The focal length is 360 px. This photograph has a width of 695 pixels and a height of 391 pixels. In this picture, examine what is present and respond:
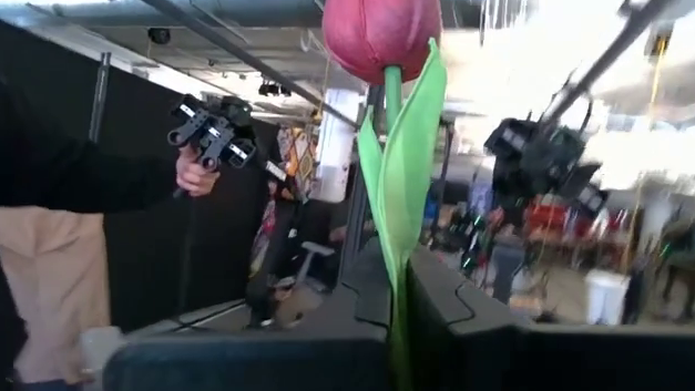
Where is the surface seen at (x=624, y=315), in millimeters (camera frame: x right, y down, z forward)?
(2983, 1288, 3820)

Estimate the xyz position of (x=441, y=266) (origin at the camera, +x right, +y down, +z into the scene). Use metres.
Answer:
(0.022, 0.016, 0.082)

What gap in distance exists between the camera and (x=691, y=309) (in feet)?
13.525

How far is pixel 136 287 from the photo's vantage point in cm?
252.9

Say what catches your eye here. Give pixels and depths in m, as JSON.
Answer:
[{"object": "maroon tulip", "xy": [382, 37], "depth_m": 0.096}]

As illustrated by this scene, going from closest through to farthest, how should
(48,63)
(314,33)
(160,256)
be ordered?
(48,63)
(160,256)
(314,33)

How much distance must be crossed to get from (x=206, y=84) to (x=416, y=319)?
19.514 ft

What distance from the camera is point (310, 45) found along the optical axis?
175.01 inches

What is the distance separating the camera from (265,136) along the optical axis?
3.323 meters

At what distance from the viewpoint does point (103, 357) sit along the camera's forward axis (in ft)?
3.678

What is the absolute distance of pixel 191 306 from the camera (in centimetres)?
298.4

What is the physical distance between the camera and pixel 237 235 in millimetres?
3344

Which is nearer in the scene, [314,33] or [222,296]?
[222,296]

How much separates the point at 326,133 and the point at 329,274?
2.738 meters

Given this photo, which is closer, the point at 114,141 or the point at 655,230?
the point at 114,141

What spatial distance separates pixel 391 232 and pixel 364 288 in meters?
0.018

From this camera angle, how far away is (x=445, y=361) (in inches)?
2.38

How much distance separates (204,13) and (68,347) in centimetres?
334.7
